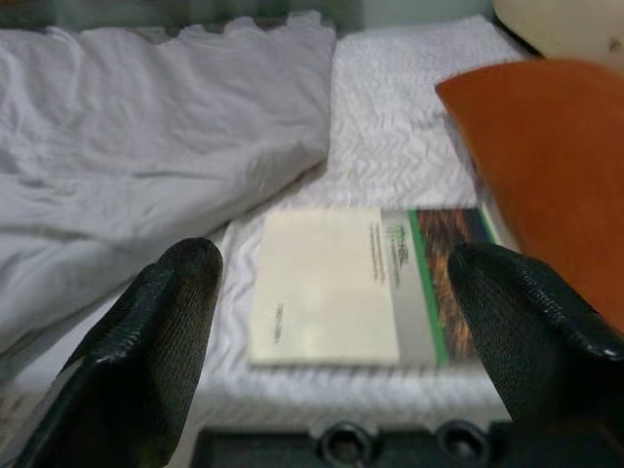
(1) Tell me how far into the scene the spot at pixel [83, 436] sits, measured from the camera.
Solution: Its depth is about 54 millimetres.
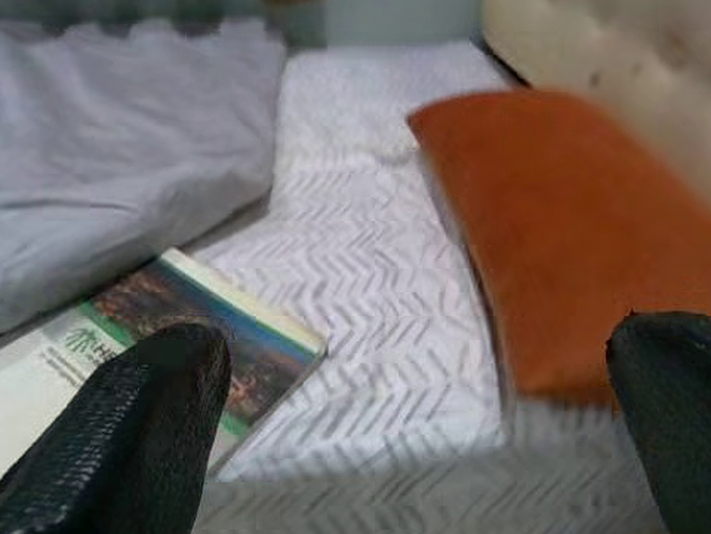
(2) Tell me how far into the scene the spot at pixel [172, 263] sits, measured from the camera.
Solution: Its depth is about 565 millimetres.
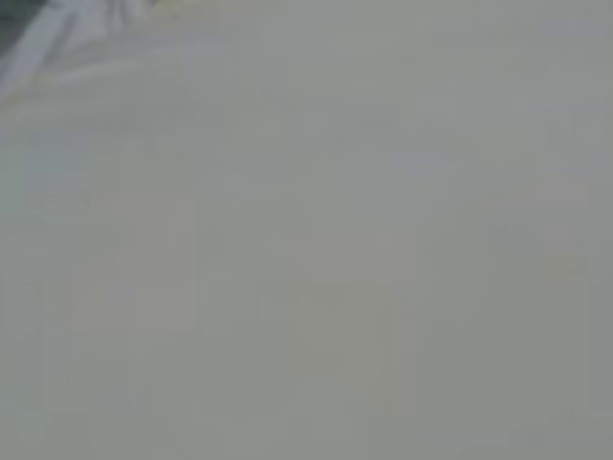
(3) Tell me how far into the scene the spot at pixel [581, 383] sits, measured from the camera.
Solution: Its depth is about 76 millimetres.
